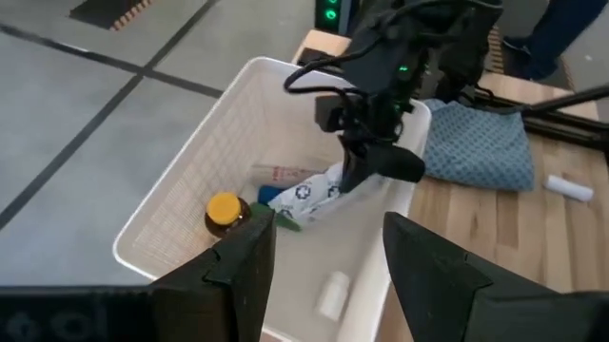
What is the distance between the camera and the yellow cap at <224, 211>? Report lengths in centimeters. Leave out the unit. 45.5
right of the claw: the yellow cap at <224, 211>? no
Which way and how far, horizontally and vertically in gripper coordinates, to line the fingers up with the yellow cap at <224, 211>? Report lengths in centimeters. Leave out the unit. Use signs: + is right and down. [-13.3, 15.2]
